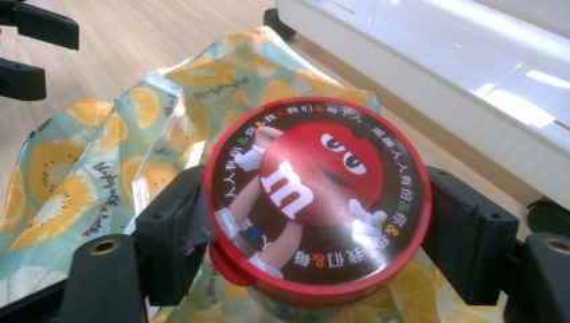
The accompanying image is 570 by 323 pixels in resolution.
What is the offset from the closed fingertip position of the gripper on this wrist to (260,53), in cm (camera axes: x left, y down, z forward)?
(2.3, -6.9, 5.6)

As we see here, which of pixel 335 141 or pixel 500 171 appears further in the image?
pixel 500 171

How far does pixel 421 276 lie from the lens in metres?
0.120

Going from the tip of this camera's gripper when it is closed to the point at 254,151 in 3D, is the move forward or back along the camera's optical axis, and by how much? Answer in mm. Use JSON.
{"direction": "back", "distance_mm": 25}

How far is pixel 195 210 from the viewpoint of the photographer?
78 millimetres

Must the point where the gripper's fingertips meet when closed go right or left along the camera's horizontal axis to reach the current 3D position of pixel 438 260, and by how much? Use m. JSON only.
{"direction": "right", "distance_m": 0.036}

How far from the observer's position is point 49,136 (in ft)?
0.633

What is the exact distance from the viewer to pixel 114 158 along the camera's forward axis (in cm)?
17.0

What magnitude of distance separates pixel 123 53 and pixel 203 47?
0.300 feet

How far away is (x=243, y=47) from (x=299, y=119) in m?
0.105

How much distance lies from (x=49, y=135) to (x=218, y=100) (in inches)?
4.57

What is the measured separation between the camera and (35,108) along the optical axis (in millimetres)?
278

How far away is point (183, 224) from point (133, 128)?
0.150 metres

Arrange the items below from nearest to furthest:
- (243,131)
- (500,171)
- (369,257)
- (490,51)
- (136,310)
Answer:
(136,310), (369,257), (243,131), (500,171), (490,51)

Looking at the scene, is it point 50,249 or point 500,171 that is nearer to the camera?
point 50,249

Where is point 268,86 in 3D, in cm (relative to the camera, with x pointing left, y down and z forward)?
(1.1, -5.1, 20.3)

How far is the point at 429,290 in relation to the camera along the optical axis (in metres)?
0.121

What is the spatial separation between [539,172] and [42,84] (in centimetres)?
30.9

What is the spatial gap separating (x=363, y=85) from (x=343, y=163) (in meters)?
0.232

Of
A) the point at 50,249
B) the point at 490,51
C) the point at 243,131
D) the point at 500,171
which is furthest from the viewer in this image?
the point at 490,51

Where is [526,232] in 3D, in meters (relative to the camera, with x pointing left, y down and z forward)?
(-0.166, 0.049, 0.200)

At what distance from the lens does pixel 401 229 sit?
75 millimetres

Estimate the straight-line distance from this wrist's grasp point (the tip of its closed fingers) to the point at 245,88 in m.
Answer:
0.136

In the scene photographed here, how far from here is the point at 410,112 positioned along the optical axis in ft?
0.893

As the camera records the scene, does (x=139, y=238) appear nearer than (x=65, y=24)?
Yes

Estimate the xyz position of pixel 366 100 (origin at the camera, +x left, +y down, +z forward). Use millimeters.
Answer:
(-34, -25, 121)

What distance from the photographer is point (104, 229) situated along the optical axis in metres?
0.143
